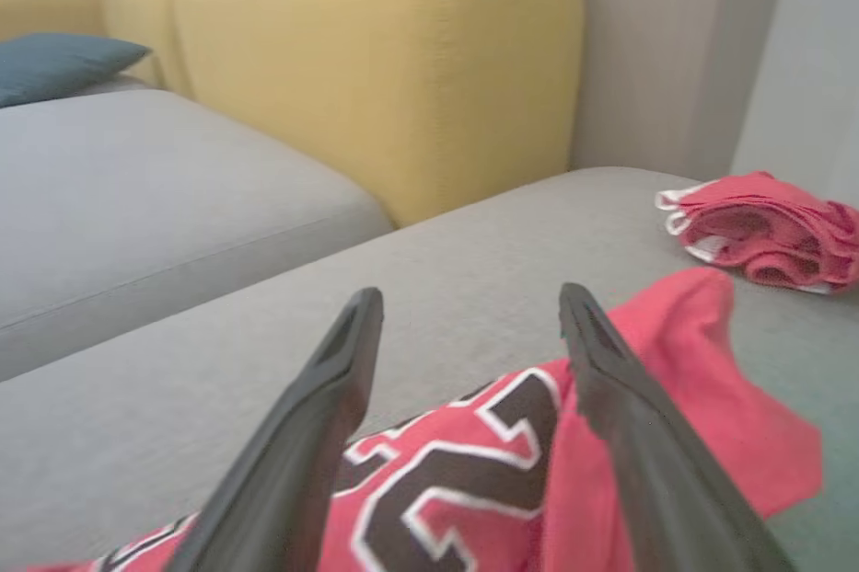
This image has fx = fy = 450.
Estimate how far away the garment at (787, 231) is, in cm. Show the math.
True size ≈ 7.1 cm
Endpoints: (768, 283), (803, 190)
Size in pixels = √((803 - 768)² + (283 - 190)²) = 99 px
Depth = focal length × true size / size in pixels = 450 × 7.1 / 99 = 32.3 cm
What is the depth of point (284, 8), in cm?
71.1
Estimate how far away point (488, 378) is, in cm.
24.2
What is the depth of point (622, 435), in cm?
7.5
